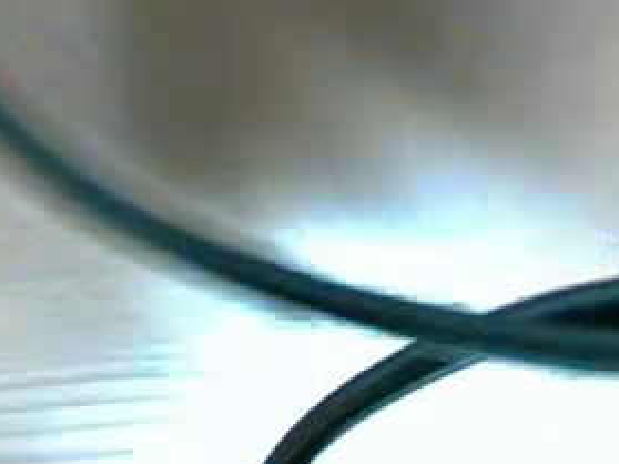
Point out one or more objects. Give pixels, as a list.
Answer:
- black cables (356,396)

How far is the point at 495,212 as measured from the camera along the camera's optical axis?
13.6 cm

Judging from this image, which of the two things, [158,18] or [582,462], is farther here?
[582,462]

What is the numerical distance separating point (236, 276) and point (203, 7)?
49 millimetres

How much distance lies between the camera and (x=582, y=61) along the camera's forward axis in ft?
0.423

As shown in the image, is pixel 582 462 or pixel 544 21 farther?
pixel 582 462

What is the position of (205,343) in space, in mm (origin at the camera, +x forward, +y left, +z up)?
(142, 21, -22)

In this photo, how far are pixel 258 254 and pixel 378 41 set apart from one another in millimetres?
44

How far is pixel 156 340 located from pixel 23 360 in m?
0.029

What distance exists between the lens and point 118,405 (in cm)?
14.6

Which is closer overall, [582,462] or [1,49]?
[1,49]

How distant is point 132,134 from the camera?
132 mm

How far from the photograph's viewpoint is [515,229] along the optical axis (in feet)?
0.448

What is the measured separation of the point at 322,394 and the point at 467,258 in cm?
3.9

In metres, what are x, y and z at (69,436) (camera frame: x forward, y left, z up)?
(0.148, 0.051, -0.044)

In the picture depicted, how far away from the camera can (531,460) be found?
0.149m

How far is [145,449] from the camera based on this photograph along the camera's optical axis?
0.148 metres

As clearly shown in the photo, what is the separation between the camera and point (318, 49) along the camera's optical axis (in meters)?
0.128
